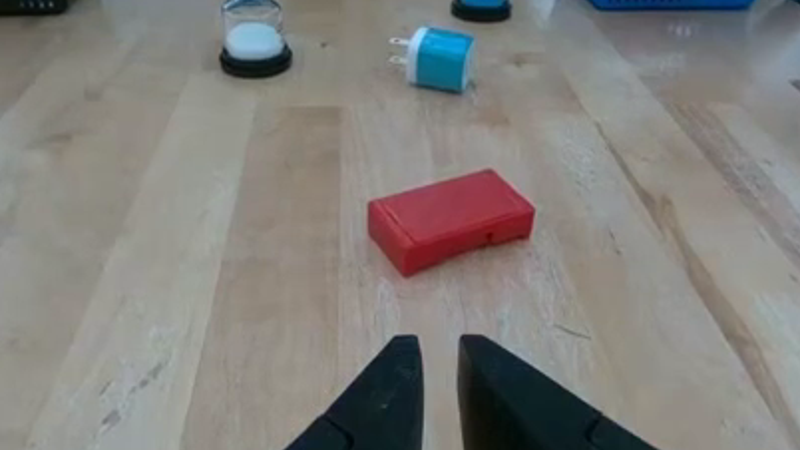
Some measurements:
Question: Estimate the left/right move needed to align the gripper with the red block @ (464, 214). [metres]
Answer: Right: 0.025 metres

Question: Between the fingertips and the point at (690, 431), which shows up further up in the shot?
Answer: The fingertips

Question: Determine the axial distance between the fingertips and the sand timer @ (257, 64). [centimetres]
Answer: Approximately 31.0 centimetres

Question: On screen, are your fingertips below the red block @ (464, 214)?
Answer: Yes

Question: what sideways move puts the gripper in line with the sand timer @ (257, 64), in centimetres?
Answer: Left: 8.3 centimetres

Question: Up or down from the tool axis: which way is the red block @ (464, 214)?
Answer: Down

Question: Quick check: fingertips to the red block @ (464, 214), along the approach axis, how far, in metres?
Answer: Approximately 0.153 metres

